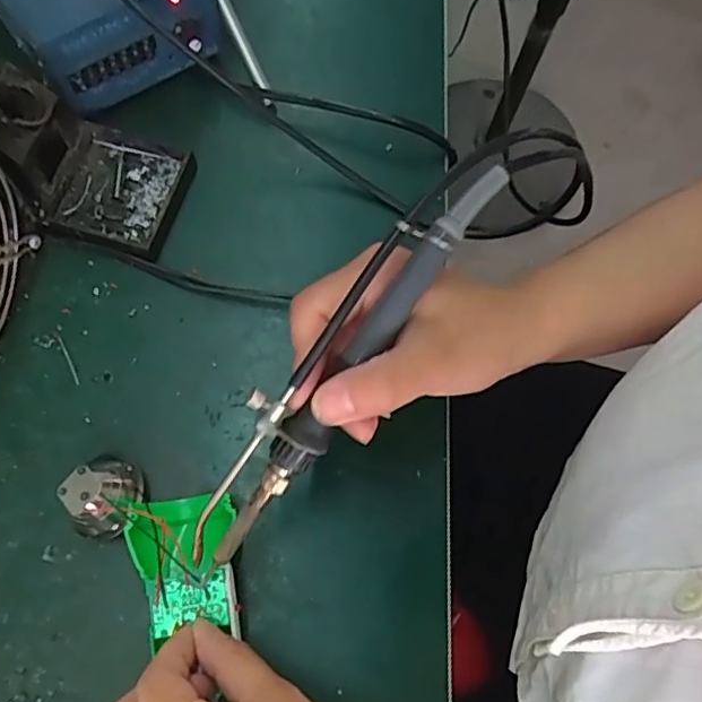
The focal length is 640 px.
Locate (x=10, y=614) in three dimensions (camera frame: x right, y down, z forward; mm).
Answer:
(-166, 129, 300)

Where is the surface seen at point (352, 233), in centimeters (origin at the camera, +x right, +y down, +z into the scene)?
(0.0, -7.3, 40.8)

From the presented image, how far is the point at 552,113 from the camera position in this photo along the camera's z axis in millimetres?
1226

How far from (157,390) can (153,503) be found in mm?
62

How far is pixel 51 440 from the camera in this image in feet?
1.09

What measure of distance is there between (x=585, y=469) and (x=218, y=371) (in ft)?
0.64

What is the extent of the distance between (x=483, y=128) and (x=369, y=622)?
3.190ft

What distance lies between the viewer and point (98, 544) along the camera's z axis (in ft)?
1.03

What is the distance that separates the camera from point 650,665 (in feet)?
0.71

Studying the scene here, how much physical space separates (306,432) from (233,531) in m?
0.06

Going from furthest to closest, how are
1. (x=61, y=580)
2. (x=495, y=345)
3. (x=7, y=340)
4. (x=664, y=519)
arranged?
1. (x=7, y=340)
2. (x=61, y=580)
3. (x=495, y=345)
4. (x=664, y=519)

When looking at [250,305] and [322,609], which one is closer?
[322,609]

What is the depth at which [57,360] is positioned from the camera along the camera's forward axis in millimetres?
346

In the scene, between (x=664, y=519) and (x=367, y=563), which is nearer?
(x=664, y=519)

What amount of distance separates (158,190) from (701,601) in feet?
1.09

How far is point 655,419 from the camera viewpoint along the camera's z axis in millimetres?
266

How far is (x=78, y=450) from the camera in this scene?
1.084ft

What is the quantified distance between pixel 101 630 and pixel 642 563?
24.4 cm

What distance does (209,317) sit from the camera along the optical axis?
0.37 m

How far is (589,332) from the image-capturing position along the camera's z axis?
12.15 inches

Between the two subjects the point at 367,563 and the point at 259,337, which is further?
the point at 259,337

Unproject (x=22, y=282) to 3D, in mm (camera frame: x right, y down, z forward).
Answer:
(-186, -38, 356)

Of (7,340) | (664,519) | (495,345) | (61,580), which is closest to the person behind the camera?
(664,519)
